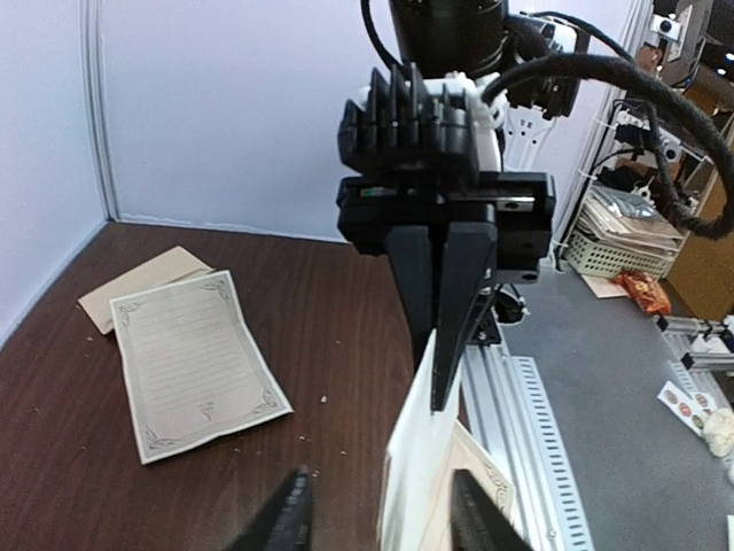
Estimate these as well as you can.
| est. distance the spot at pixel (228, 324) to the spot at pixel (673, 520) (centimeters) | 68.3 |
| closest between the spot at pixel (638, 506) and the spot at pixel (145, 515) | spot at pixel (145, 515) |
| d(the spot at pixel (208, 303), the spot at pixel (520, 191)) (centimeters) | 47.7 |
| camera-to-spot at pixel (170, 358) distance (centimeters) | 45.5 |
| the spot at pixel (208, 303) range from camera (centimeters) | 51.9 |
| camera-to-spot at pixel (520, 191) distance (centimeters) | 15.8 |
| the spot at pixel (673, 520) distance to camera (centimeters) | 34.5 |
